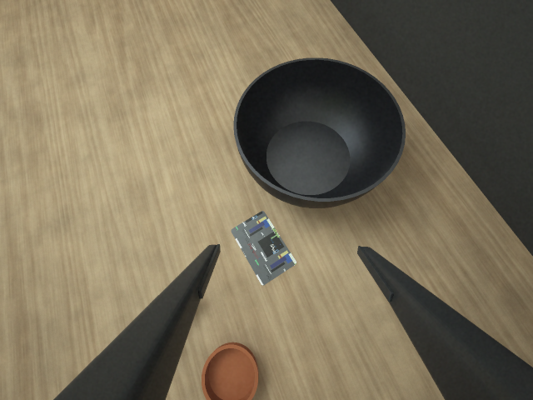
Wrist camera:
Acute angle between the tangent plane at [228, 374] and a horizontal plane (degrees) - 0 deg
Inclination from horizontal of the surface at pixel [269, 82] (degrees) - 86 deg
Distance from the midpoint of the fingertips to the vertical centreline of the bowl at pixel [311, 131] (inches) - 6 in
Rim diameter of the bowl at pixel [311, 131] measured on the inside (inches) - 7 in
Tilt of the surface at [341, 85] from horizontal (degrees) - 80 deg
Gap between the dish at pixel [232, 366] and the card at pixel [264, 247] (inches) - 3 in
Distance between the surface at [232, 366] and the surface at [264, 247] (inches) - 6 in
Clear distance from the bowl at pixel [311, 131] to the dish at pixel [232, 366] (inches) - 7 in
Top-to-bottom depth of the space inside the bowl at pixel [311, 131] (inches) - 3 in
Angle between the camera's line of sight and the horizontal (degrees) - 71 deg
